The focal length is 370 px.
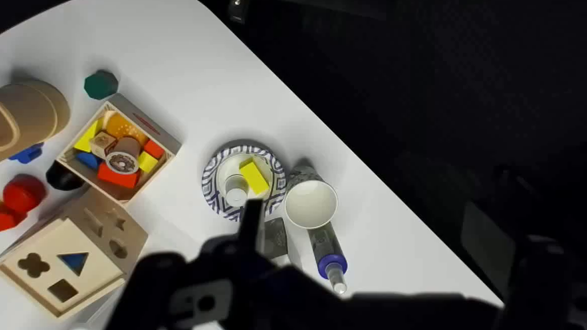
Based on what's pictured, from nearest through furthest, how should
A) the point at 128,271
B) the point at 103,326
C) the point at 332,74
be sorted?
the point at 128,271, the point at 103,326, the point at 332,74

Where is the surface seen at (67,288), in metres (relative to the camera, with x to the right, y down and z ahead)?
(-0.370, 0.202, 0.601)

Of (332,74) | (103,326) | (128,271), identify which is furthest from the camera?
(332,74)

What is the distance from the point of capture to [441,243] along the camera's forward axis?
809 mm

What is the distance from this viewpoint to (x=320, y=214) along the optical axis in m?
0.620

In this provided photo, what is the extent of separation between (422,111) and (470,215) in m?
1.423

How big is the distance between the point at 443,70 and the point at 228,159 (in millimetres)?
1080

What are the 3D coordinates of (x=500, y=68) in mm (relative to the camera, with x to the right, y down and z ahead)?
(799, -374, 1440)

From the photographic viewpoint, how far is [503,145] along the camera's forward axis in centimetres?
156.5

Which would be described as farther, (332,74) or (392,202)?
(332,74)

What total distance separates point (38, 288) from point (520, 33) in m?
1.650

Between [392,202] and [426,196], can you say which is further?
[426,196]

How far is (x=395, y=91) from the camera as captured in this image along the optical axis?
1446 mm

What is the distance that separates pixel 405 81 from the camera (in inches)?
56.50

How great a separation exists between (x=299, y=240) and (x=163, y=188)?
28.5 centimetres

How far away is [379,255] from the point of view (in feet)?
2.627

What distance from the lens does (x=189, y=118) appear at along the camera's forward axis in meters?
0.653

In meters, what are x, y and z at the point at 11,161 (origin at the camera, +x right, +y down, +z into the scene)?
(-0.488, -0.006, 0.639)

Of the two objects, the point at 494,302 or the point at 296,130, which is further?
the point at 494,302

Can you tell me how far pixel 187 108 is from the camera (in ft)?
2.122

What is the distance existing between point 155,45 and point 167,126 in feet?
0.448

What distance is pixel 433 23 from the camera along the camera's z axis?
53.77 inches

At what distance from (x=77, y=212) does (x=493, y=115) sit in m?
1.505
